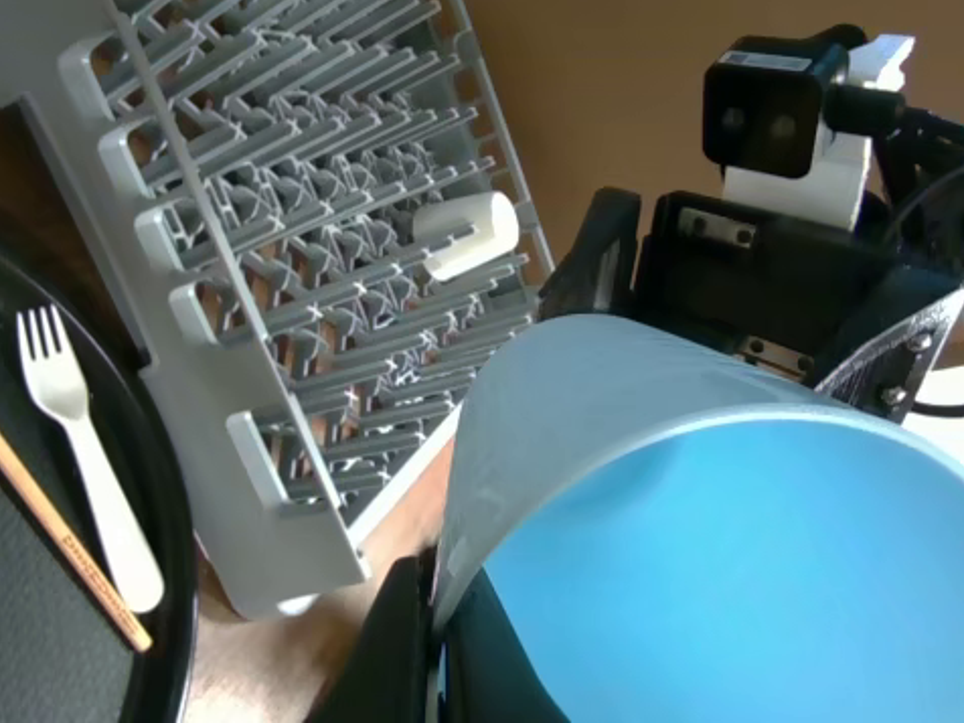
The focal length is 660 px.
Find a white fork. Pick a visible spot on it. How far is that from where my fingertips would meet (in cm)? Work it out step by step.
Where the fingertips would meet: pixel (437, 590), depth ≈ 9.5 cm
White fork: pixel (51, 371), depth ≈ 32.1 cm
Ahead = object depth - fingertip depth = 32.1 - 9.5 = 22.6 cm
Right of the fingertips ≈ -19.2 cm
Down from the fingertips ≈ -2.7 cm
Distance = √(ahead² + right² + down²) = √(22.6² + (-19.2)² + (-2.7)²) = 29.8 cm
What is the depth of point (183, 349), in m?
0.34
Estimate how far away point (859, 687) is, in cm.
10.6
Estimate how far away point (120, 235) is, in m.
0.33
